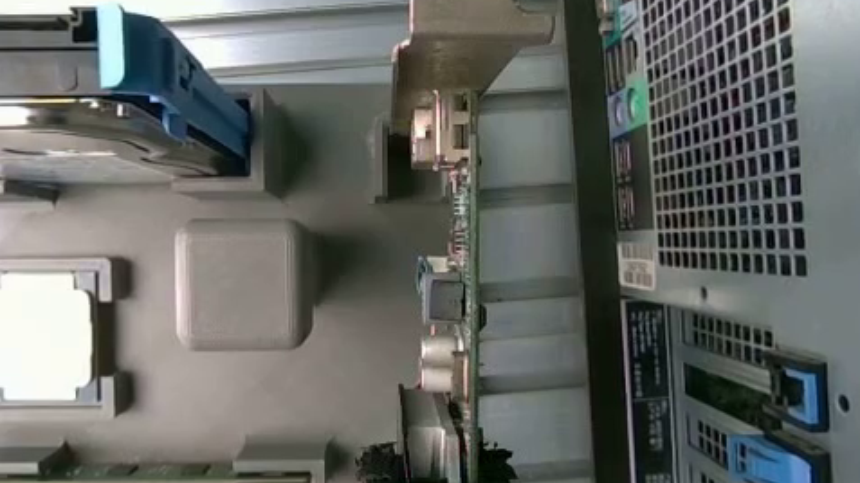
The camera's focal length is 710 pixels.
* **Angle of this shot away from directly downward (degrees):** 3
